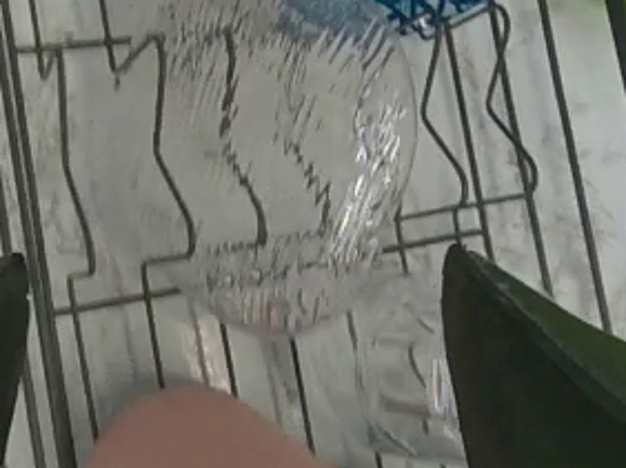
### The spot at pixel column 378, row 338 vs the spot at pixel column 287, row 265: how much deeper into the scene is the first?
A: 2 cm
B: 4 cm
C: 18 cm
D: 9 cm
D

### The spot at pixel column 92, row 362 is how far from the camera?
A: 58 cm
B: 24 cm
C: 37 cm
C

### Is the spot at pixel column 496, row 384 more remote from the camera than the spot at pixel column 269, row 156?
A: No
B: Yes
A

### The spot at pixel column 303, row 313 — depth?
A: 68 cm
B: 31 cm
B

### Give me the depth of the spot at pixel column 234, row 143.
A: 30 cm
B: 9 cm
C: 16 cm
A

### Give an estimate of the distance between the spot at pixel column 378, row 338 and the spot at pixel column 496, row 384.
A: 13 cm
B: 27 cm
B

